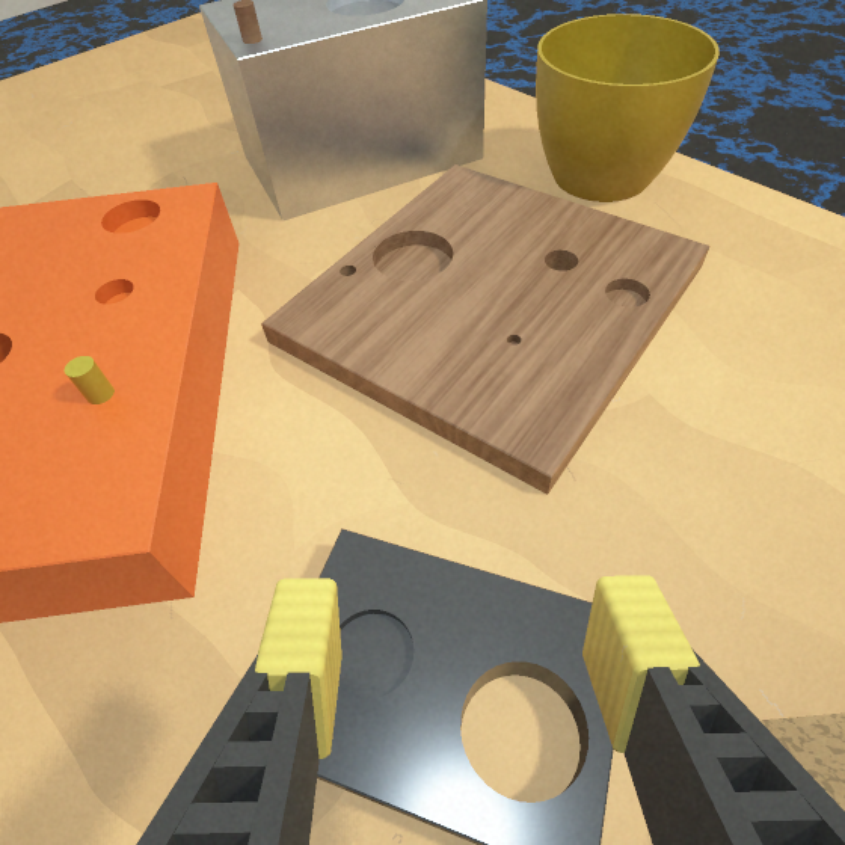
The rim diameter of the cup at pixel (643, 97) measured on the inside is 8 centimeters.
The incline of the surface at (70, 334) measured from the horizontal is 0 deg.
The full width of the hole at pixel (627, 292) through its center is 2 centimeters.
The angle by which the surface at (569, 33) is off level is 88 deg.
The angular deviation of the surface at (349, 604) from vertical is 90 deg.
